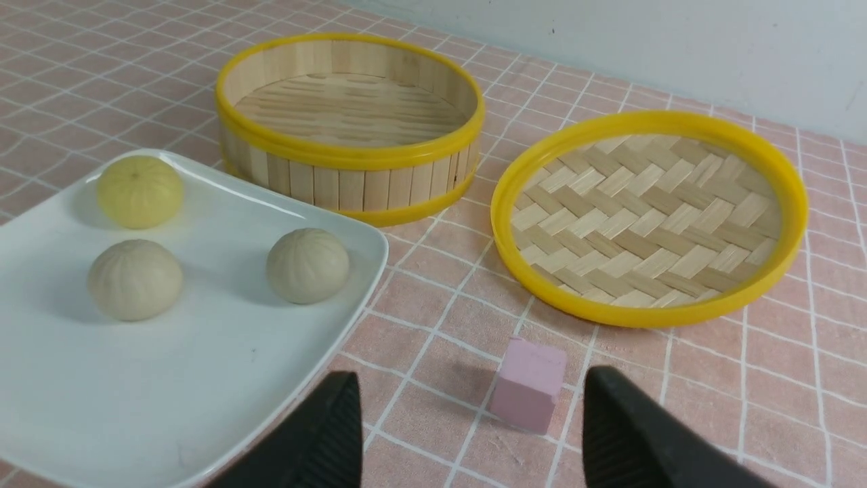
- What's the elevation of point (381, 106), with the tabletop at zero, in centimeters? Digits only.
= 2.5
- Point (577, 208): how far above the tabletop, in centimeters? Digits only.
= 1.7
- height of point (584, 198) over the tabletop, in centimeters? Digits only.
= 2.1
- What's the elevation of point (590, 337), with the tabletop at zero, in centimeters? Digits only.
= 0.0
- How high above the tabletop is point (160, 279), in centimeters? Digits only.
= 3.0
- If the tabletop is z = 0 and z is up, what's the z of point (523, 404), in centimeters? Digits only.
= 2.0
